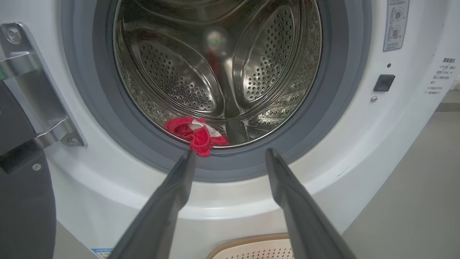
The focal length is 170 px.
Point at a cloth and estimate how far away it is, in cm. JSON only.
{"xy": [189, 128], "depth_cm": 34.1}
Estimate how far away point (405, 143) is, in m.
0.267
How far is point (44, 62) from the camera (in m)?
0.168
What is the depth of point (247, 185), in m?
0.313
